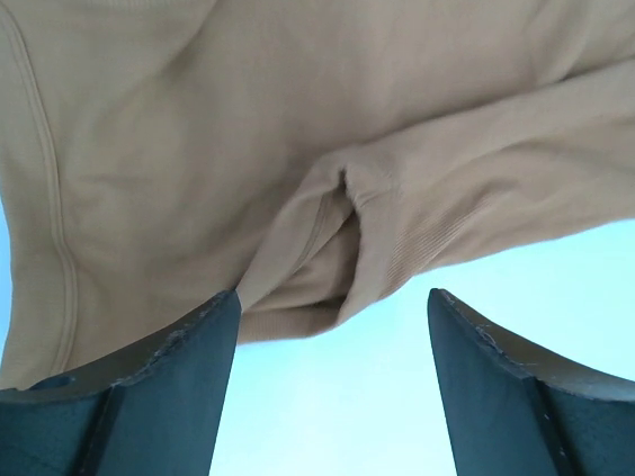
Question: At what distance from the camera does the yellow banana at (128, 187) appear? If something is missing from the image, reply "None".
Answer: None

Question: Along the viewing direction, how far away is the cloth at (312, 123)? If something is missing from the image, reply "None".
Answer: 0.214 m

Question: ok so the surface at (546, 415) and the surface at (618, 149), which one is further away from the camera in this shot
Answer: the surface at (618, 149)

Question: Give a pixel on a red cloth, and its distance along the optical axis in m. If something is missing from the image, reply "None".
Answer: None

